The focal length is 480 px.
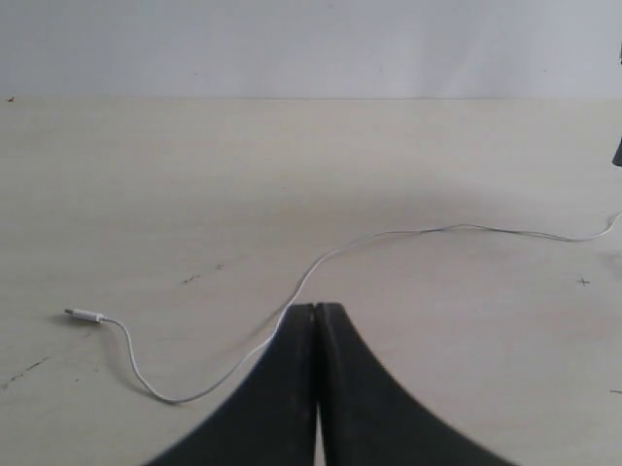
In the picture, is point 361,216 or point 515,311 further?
point 361,216

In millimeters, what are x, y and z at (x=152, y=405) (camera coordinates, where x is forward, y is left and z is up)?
(289, 94, -116)

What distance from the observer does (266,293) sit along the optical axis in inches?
14.50

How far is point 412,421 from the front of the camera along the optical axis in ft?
0.223

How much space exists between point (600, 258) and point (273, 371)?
0.434 metres

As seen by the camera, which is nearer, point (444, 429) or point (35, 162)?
point (444, 429)

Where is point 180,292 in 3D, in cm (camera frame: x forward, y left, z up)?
(36.4, 9.8, -6.2)

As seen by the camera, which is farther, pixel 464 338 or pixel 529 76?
pixel 529 76

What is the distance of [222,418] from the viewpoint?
0.230ft

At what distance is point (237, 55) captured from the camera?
633 millimetres

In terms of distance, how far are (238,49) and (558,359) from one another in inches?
19.89

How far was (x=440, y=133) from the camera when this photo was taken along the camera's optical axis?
617mm

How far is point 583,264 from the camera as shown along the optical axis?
0.421 m

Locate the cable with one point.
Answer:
(424, 231)

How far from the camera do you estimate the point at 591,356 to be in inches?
13.34

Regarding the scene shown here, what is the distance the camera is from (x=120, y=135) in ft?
1.833

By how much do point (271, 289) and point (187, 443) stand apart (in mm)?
310

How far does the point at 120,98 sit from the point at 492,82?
528mm
